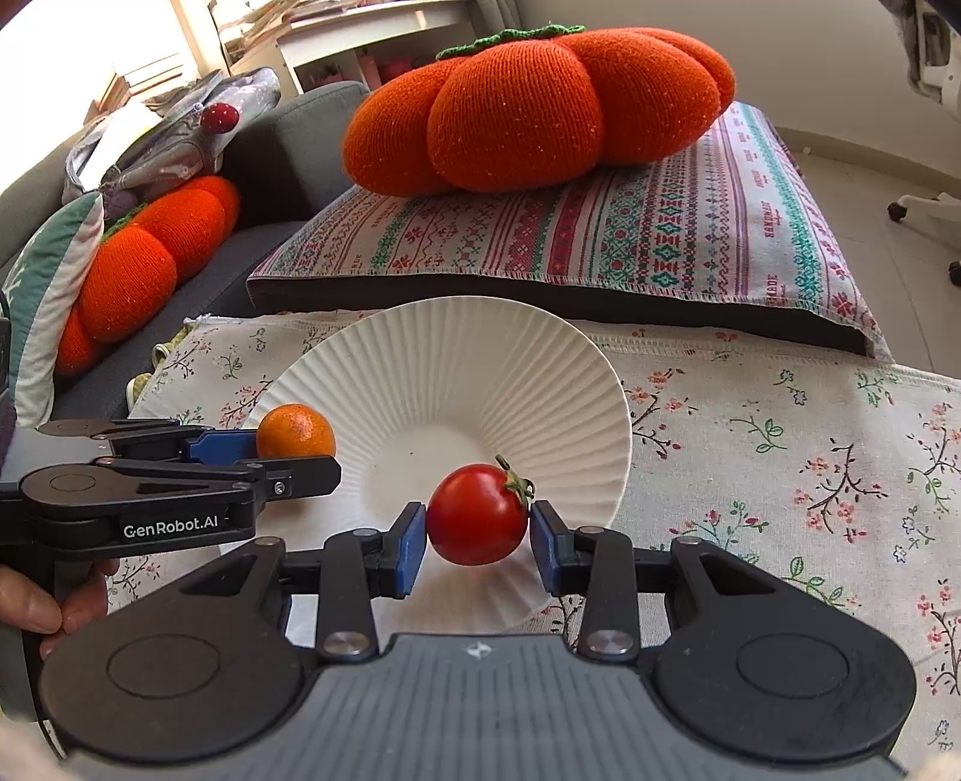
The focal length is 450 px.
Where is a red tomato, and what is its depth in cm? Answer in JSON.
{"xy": [478, 515], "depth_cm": 13.4}
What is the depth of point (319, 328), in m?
0.353
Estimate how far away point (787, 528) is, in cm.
16.8
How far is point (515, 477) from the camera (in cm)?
14.3
